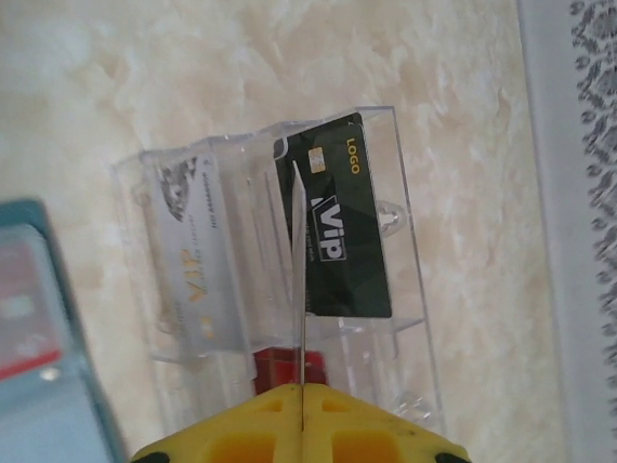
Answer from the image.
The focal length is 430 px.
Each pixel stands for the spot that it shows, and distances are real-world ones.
The distance of pixel x=397, y=248 from pixel x=158, y=338 is about 192 millimetres.
Measured from the camera, pixel x=158, y=338 is 219 millimetres away.
From the lens, pixel x=566, y=25 is about 480 millimetres away.
In this photo, of pixel x=476, y=209 and pixel x=333, y=247, the one closer to the camera is pixel x=333, y=247.
Pixel x=288, y=278 appears at a camera distance of 214 millimetres.
